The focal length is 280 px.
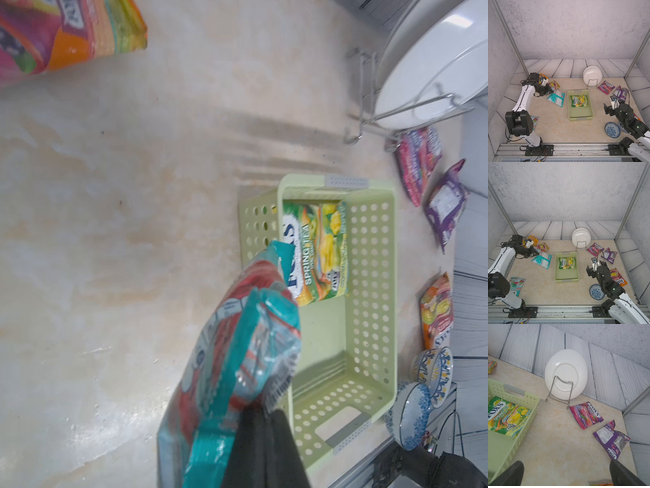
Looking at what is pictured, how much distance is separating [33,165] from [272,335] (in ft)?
0.765

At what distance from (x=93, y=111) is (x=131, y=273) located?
0.436ft

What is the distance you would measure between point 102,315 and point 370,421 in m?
0.345

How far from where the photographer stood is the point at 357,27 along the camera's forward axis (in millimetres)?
437

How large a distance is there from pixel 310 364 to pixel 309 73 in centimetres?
37.7

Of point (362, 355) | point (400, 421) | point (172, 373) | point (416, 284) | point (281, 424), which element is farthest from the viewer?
point (416, 284)

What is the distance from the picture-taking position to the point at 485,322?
68.2 cm

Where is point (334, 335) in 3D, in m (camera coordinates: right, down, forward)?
(0.141, 0.133, 0.419)

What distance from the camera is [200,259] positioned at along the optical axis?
302 mm

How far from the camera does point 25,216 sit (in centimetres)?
22.1

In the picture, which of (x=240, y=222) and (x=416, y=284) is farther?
(x=416, y=284)

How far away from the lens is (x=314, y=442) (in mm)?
327

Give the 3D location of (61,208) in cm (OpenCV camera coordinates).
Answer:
(-14.7, -2.6, 23.3)

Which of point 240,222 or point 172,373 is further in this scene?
point 240,222

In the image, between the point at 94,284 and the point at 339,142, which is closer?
the point at 94,284

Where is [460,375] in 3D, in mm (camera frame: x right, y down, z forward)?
(596, 339, 725)

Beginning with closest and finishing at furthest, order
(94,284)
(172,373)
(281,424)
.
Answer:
(281,424) → (94,284) → (172,373)

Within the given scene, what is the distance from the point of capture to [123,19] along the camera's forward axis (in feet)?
0.767

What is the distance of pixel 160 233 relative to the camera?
10.94 inches

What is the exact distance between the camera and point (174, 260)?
0.286 meters

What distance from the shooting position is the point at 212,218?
309mm

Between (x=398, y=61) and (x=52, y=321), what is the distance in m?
0.430

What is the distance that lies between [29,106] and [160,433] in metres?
0.242
